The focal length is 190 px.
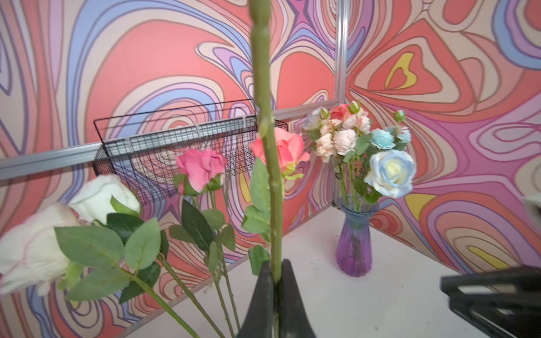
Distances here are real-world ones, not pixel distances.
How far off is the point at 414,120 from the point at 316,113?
0.319m

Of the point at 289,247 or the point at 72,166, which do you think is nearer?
the point at 72,166

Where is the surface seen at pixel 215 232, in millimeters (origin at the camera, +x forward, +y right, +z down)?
(261, -79, 86)

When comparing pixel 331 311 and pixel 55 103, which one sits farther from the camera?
pixel 331 311

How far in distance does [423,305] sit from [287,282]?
2.085 ft

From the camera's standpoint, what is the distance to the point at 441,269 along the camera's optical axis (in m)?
0.572

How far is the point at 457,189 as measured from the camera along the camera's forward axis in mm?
559

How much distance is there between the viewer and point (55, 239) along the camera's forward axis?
7.36 inches

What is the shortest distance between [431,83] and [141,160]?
816mm

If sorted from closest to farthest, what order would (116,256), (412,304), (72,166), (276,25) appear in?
(116,256)
(72,166)
(412,304)
(276,25)

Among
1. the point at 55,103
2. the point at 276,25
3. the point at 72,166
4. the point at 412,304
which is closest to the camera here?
the point at 55,103

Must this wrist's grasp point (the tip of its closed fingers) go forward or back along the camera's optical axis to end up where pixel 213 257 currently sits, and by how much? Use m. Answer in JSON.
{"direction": "forward", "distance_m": 0.164}

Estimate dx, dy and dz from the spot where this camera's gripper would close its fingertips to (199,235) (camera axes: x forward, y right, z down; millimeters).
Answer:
(159, -98, 36)

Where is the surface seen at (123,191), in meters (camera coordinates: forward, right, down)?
(0.213, -0.168, 0.027)

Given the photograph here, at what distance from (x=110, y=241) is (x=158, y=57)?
41.5 centimetres

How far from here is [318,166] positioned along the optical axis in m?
0.850

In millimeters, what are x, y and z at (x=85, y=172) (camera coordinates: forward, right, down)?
(415, -412, 14)

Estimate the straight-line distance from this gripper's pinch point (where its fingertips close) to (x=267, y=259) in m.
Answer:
0.160

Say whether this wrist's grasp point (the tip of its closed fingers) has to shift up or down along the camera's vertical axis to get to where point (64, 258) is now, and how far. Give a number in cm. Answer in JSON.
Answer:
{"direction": "down", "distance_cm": 3.6}

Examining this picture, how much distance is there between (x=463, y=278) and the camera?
0.655 ft

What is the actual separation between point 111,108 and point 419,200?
92.5 centimetres

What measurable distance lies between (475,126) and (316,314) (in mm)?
621

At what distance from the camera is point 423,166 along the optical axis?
2.013 ft

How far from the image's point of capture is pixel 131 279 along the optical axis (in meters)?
0.212

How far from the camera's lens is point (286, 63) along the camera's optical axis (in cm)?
64.2

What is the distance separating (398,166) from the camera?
1.104 feet

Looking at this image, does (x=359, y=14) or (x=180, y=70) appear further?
(x=359, y=14)
